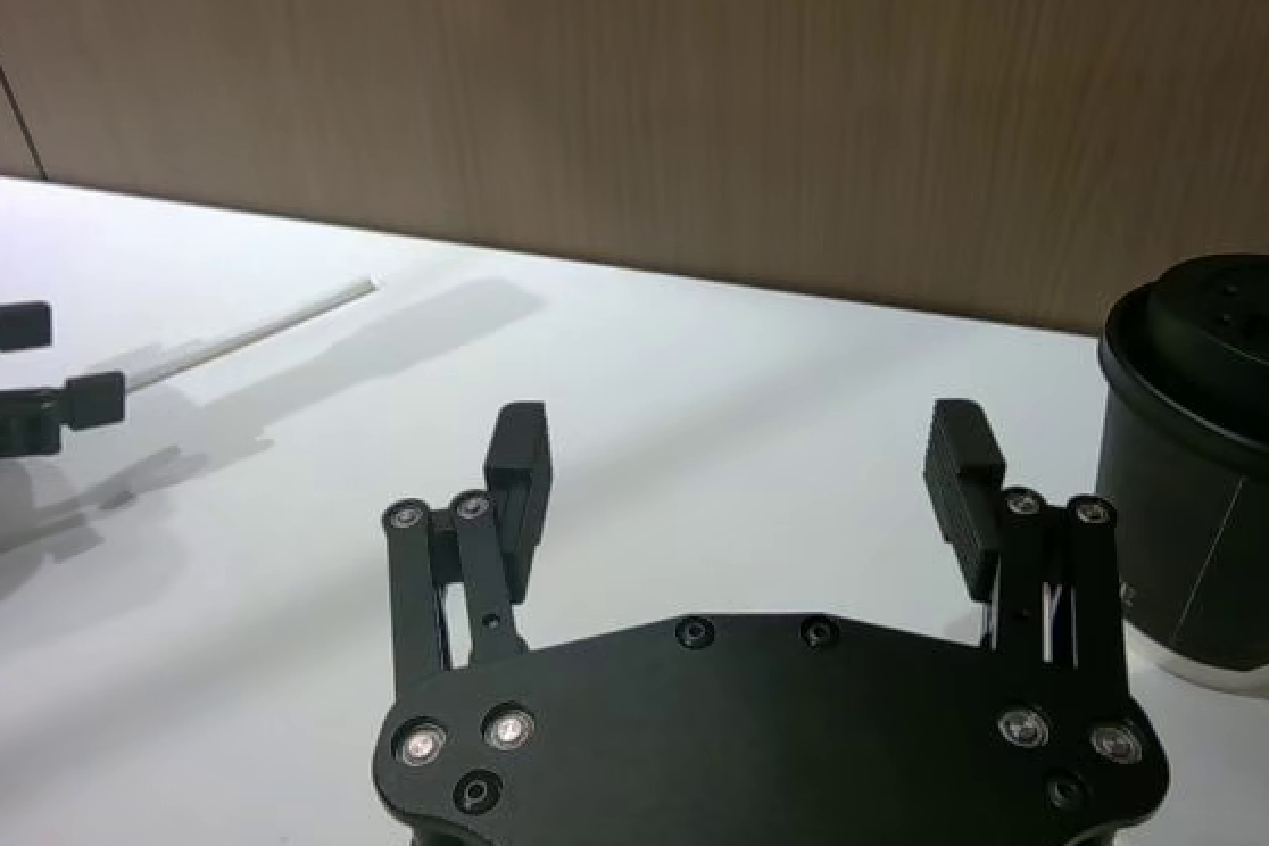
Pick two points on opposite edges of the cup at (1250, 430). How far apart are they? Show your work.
True size ~ 11.8 cm
Opposite edges: (1250, 255), (1250, 683)
Apparent size = 683 - 255 = 428 px
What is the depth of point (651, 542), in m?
0.319
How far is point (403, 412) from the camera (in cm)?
38.1
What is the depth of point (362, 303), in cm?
45.8
